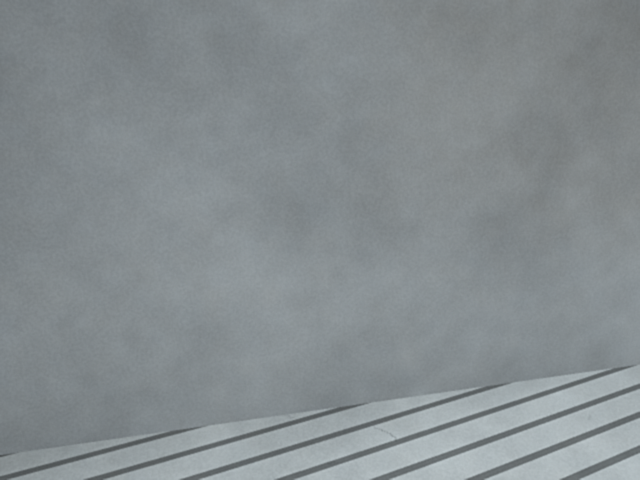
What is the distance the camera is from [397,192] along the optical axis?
169 mm

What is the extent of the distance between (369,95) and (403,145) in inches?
0.80

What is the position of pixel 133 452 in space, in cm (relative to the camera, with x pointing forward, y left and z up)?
(16.8, 6.4, -7.2)

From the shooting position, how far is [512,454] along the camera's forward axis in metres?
0.168

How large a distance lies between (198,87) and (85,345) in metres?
0.091

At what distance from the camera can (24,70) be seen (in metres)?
0.134

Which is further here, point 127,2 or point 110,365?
point 110,365

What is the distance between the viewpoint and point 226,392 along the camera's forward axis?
0.178m

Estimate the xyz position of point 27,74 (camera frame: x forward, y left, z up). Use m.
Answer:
(0.135, 0.080, 0.045)

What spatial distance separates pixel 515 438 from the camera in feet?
0.574

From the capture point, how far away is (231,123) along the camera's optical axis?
150 mm

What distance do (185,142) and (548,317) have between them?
0.156 m

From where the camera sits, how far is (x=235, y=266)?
16.5 centimetres

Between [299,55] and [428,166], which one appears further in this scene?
[428,166]

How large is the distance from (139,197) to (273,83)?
0.054 meters

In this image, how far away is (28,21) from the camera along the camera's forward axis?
0.430 ft

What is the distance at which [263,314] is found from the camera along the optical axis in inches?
6.78

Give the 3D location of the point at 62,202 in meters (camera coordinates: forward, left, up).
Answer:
(0.147, 0.077, 0.011)

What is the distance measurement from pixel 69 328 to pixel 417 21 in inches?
5.80

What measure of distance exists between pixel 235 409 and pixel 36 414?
66mm
